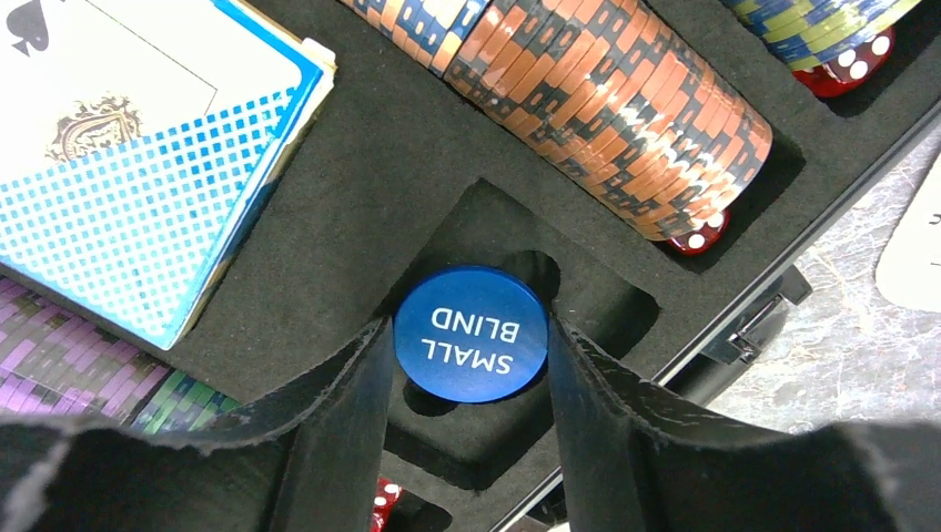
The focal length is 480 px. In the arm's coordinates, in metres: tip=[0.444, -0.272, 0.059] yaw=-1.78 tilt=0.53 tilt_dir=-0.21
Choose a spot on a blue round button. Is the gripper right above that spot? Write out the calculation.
Blue round button: pixel (471, 333)
Going straight down, the gripper lands at: (471, 327)
Offset right in the picture ~ 0.000 m
Offset up in the picture ~ 0.000 m
Picture right, in the arm's axes = (cos(yaw), sin(yaw)) = (cos(-1.78), sin(-1.78)) = (-0.208, -0.978)
Picture up, in the arm's axes = (-sin(yaw), cos(yaw)) = (0.978, -0.208)
Move = offset right * picture right + offset up * picture up = 0.000 * (-0.208, -0.978) + 0.000 * (0.978, -0.208) = (0.000, 0.000) m
Target = tip + move = (0.444, -0.272) + (0.000, 0.000) = (0.444, -0.272) m
Length of the move = sqrt(0.000**2 + 0.000**2) = 0.000 m
Lined up (within 0.02 m)? 0.000 < 0.02, so yes
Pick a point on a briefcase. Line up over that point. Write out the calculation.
Briefcase: pixel (366, 166)
Going straight down, the gripper lands at: (471, 327)
Offset right in the picture ~ -0.025 m
Offset up in the picture ~ 0.052 m
Picture right, in the arm's axes = (cos(yaw), sin(yaw)) = (cos(-1.78), sin(-1.78)) = (-0.208, -0.978)
Picture up, in the arm's axes = (-sin(yaw), cos(yaw)) = (0.978, -0.208)
Move = offset right * picture right + offset up * picture up = -0.025 * (-0.208, -0.978) + 0.052 * (0.978, -0.208) = (0.056, 0.014) m
Target = tip + move = (0.444, -0.272) + (0.056, 0.014) = (0.500, -0.258) m
Length of the move = sqrt(0.056**2 + 0.014**2) = 0.058 m
Lined up to begin with (within 0.02 m)? 0.058 >= 0.02, so no
